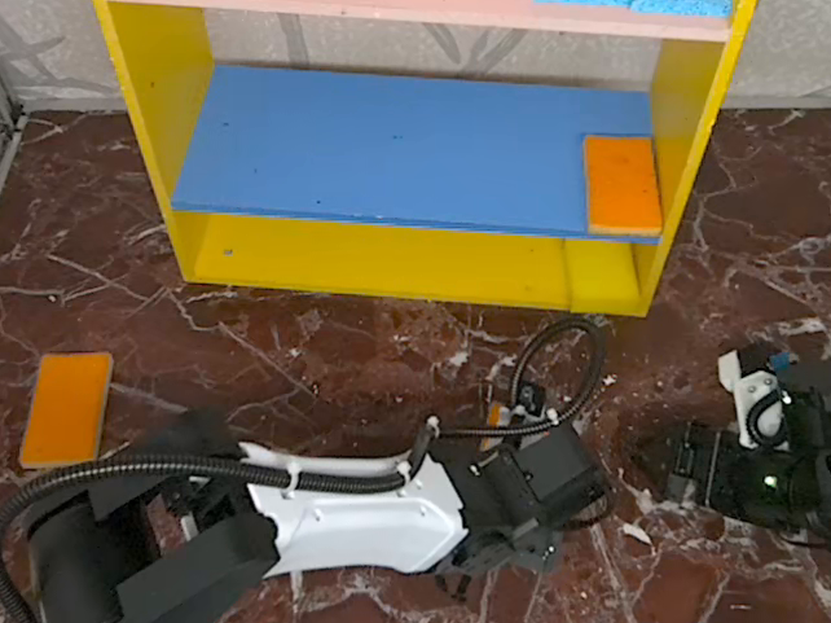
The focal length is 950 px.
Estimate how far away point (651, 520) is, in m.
0.89
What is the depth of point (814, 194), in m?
1.15
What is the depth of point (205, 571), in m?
0.46
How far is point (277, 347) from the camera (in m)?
1.02
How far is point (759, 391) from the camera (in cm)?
80.8
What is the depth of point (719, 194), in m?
1.16
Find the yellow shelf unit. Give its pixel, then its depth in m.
(492, 84), 1.236 m
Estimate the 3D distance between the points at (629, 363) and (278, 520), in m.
0.59
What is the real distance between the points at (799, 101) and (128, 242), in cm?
88.0
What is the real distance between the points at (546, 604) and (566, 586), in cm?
2.5
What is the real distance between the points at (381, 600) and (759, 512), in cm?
33.5
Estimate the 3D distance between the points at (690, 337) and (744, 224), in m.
0.18
